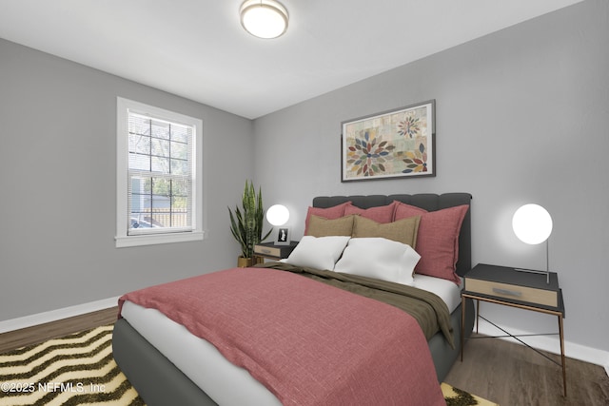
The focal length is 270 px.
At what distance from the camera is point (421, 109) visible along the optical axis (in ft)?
8.89

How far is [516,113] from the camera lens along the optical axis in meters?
2.22

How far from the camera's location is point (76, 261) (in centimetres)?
286

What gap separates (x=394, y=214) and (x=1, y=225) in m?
3.62

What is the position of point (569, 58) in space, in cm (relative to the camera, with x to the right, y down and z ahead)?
(199, -109, 202)

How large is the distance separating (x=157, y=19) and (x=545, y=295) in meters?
3.37

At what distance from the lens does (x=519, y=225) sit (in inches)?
73.9

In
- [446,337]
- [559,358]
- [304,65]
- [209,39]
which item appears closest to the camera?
[446,337]

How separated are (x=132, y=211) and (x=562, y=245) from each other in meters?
4.27

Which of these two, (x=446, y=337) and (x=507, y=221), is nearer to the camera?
(x=446, y=337)

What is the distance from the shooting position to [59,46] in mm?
2557

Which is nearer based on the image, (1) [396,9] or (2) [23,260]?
(1) [396,9]

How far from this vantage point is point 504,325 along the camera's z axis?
2279 millimetres

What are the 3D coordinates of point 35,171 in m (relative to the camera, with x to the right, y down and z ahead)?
(-2.62, -0.31, 2.63)

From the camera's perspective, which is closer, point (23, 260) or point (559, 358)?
point (559, 358)

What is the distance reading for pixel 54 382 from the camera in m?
1.67

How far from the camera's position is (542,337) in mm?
2107

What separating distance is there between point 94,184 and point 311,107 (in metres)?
2.77

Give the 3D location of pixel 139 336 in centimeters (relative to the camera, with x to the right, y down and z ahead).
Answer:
(-98, 79, 160)

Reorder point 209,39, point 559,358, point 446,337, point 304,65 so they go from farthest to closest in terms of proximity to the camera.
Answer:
point 304,65 > point 209,39 > point 559,358 > point 446,337

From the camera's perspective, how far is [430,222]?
7.52 ft

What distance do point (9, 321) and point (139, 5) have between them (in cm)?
300

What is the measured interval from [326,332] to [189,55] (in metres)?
2.82
